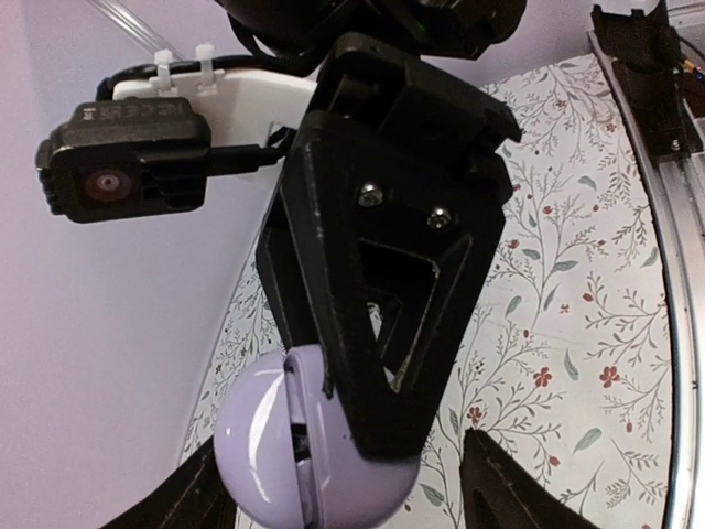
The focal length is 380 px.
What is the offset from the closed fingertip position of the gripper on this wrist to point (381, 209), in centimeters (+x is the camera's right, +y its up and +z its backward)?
(0.8, 6.5, -0.3)

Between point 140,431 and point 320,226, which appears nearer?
point 320,226

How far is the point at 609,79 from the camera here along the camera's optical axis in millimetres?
394

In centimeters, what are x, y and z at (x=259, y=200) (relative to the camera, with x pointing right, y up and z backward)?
(-20.9, 13.8, -85.1)

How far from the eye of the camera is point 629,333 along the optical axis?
0.263 m

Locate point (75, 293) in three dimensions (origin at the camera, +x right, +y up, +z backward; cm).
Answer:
(-46.3, -5.8, -51.9)

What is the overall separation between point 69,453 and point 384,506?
2.192ft

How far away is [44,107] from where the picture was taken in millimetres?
490

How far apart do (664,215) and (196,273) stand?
0.753 m

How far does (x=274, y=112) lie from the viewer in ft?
0.390

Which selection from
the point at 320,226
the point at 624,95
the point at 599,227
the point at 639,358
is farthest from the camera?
the point at 624,95

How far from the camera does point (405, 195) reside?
97mm

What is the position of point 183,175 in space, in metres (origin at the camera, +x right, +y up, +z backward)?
(-0.049, 0.025, -0.101)

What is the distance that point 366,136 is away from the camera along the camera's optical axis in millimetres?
99

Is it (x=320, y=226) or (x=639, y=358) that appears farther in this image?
(x=639, y=358)

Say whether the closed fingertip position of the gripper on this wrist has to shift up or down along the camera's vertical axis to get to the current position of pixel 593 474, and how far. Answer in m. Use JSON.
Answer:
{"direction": "down", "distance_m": 0.122}

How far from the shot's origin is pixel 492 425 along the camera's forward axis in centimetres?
30.7

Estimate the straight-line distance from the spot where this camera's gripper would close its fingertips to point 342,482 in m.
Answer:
0.024

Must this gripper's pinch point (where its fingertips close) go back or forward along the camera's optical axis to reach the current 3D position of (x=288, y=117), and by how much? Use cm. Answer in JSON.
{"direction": "forward", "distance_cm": 2.7}

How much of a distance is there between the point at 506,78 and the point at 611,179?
11.27 inches

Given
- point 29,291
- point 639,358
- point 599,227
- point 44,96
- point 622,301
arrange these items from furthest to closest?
point 44,96 > point 29,291 > point 599,227 > point 622,301 > point 639,358

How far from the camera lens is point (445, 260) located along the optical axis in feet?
0.349

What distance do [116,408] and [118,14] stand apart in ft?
2.610

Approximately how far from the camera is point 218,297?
2.415 feet

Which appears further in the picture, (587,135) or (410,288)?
(587,135)

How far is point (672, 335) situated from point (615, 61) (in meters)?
0.392

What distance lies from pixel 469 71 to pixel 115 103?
0.637 m
